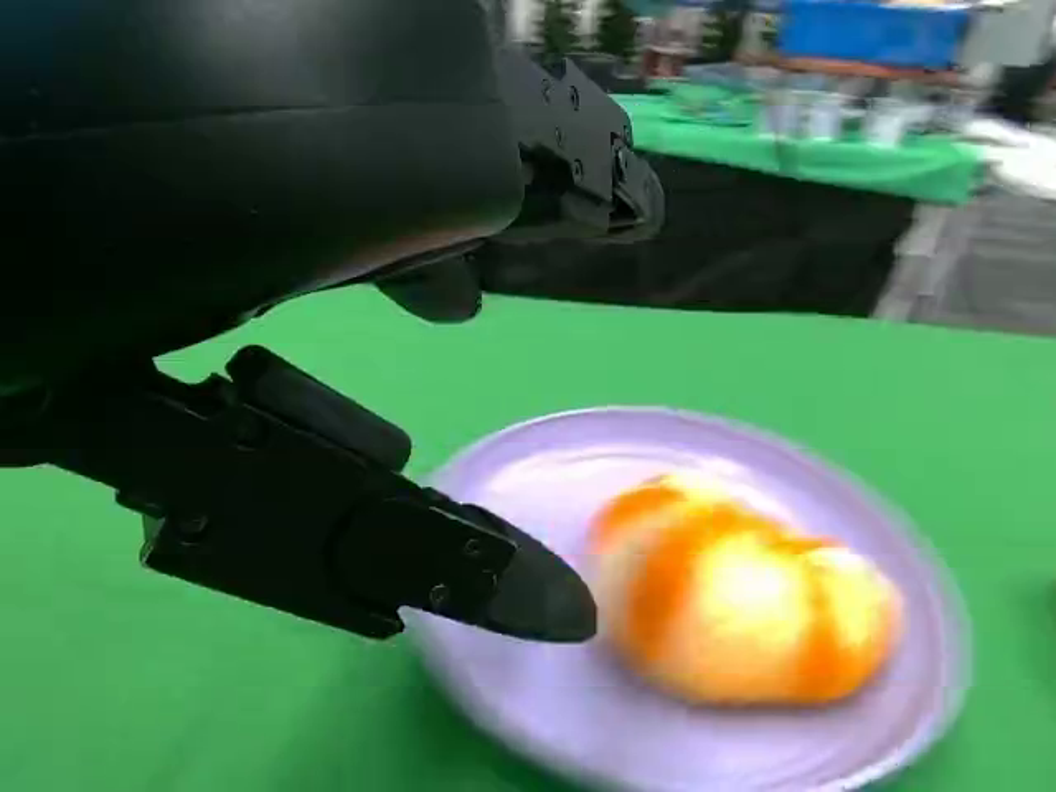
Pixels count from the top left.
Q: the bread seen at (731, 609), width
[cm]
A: 6.8
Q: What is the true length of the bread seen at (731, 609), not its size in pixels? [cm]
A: 10.0
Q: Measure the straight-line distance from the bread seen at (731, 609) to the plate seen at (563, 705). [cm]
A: 6.0
